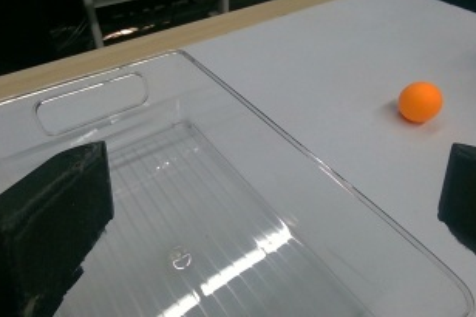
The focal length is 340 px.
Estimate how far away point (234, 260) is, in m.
0.22
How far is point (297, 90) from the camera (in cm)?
37.3
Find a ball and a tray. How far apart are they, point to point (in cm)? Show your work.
Ball: at (421, 102), depth ≈ 31.8 cm
Tray: at (173, 201), depth ≈ 25.5 cm
Gap in the image plane ≈ 23.7 cm
Depth gap = 31.8 − 25.5 = 6.3 cm
Distance = √(gap in the image plane² + depth gap²) = √(23.7² + 6.3²) = 24.5 cm
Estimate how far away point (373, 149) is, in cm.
30.9
